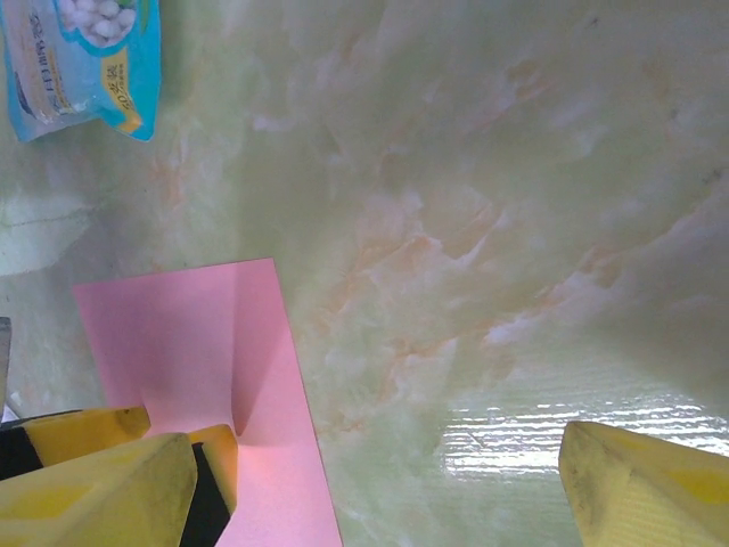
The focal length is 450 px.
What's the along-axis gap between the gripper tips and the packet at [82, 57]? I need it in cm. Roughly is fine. Projected onto the approach axis, the distance from the fingertips to the packet at [82, 57] comes to 13 cm.
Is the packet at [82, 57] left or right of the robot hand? From the hand's current position, the packet at [82, 57] is to the left.
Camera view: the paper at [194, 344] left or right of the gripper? Relative to the gripper, the paper at [194, 344] is on the left.
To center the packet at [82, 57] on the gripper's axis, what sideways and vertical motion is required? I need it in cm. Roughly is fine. The alignment correction needed for the packet at [82, 57] in the end effector's frame is 12 cm left and 8 cm up.
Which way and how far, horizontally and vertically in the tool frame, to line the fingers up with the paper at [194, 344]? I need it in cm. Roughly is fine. The in-plane displacement from the gripper axis to the paper at [194, 344] amounts to 9 cm left and 5 cm down.
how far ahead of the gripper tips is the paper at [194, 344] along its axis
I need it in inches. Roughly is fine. The forward distance from the fingertips along the gripper's pointing direction to the paper at [194, 344] is 5 in.
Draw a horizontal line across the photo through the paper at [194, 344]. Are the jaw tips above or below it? The jaw tips appear below the paper at [194, 344] in the photo.
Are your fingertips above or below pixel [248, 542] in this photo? The fingertips appear above pixel [248, 542] in the photo.
